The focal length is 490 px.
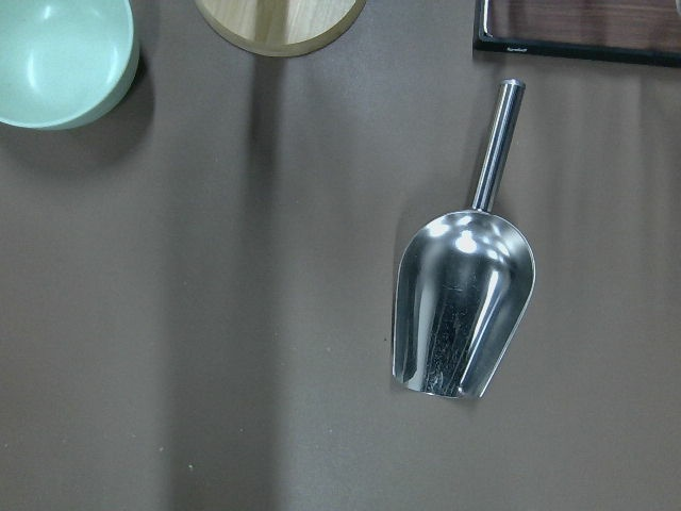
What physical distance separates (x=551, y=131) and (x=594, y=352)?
18.1 cm

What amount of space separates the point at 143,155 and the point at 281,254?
137mm

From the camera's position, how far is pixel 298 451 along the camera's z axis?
389 millimetres

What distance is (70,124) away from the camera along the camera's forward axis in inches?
13.88

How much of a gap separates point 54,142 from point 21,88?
0.044 metres

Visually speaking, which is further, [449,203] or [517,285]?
[449,203]

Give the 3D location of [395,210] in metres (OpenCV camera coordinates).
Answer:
(0.043, -0.035, 0.396)

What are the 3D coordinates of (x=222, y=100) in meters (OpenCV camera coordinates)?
(-0.096, -0.124, 0.397)

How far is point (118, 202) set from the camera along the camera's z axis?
1.292 ft

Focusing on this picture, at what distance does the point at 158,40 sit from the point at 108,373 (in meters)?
0.270

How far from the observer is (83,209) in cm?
39.3

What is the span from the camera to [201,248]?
39.3 cm

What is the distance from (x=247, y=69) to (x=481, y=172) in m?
0.204

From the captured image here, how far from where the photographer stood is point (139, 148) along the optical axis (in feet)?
1.297

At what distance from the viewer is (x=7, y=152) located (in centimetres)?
39.4

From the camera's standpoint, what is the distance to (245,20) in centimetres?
38.9

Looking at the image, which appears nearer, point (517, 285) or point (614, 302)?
point (517, 285)

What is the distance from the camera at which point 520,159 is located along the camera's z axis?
398 millimetres

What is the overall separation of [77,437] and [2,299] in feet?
0.408

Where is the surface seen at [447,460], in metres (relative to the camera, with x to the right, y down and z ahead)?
(0.084, 0.164, 0.390)
